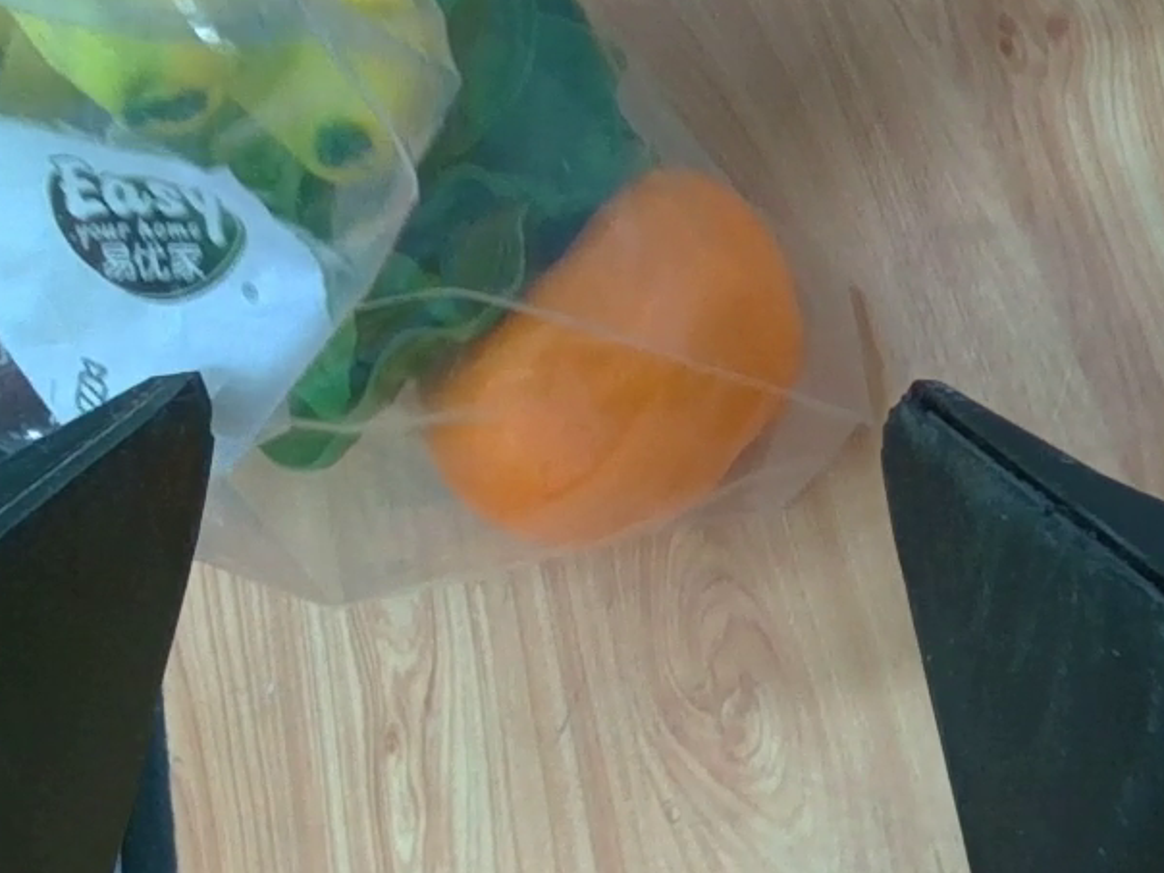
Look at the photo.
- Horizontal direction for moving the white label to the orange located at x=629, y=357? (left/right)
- Right.
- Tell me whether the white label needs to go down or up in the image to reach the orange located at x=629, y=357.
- Down.
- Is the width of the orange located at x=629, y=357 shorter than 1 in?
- No.
